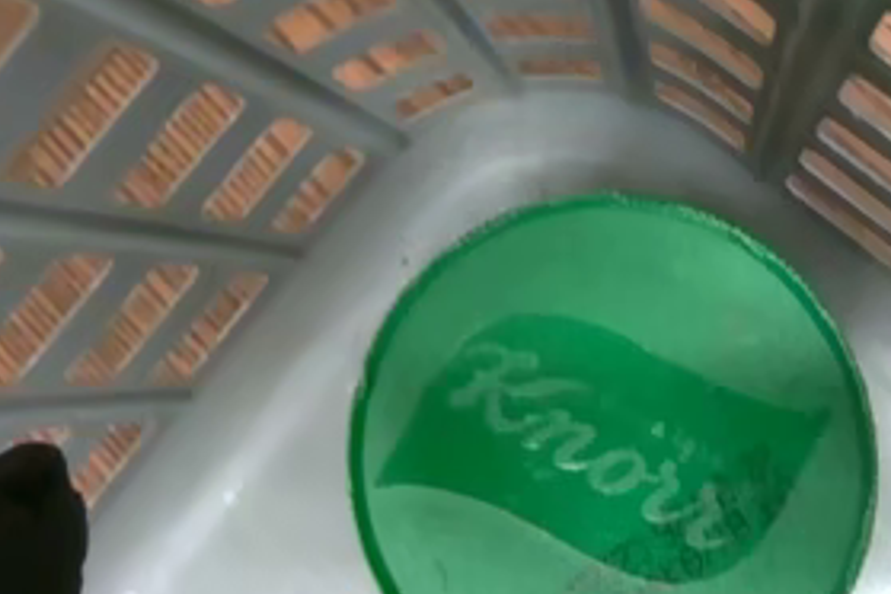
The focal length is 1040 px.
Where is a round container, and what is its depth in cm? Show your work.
Position in the image: (617, 448)
Opposite edges: (352, 456), (873, 456)
Apparent size = 873 − 352 = 521 px
Real size ≈ 6.8 cm
Depth = focal length × real size / apparent size = 1040 × 6.8 / 521 = 13.6 cm
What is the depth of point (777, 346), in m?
0.135
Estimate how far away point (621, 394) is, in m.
0.136
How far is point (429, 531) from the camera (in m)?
0.135
